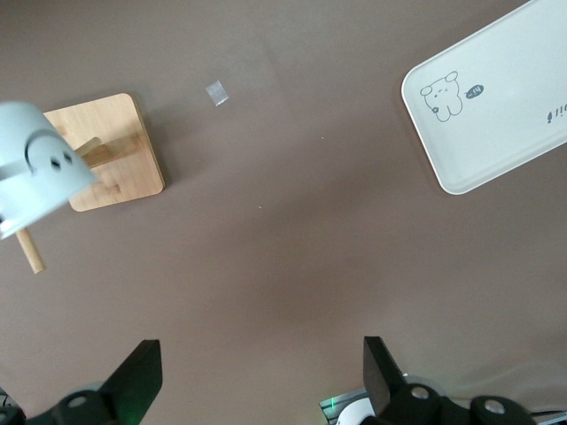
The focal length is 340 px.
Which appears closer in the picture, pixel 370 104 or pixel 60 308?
pixel 370 104

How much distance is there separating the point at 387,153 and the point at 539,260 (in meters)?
0.353

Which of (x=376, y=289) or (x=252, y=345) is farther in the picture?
(x=252, y=345)

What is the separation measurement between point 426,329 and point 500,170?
1.060 feet

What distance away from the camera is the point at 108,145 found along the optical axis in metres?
0.535

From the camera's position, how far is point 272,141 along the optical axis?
0.544 metres

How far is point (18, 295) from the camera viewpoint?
63.2 cm

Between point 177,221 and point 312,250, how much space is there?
238 millimetres

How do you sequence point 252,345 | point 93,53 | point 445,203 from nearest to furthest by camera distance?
1. point 93,53
2. point 445,203
3. point 252,345

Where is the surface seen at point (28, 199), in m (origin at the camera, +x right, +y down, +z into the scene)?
(-0.210, -0.014, 0.277)

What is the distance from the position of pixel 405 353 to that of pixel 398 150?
0.406 metres

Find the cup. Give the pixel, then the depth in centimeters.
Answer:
(35, 164), 27.9 centimeters

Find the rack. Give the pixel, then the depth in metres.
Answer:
(116,151), 0.538 metres

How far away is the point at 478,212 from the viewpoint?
1.916ft

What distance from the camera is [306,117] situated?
0.532 meters

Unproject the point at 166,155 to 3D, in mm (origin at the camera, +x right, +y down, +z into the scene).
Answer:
(-193, -98, 550)

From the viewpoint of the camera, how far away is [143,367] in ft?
0.431

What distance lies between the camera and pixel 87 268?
61.5 centimetres

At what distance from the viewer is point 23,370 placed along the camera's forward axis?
68.8cm
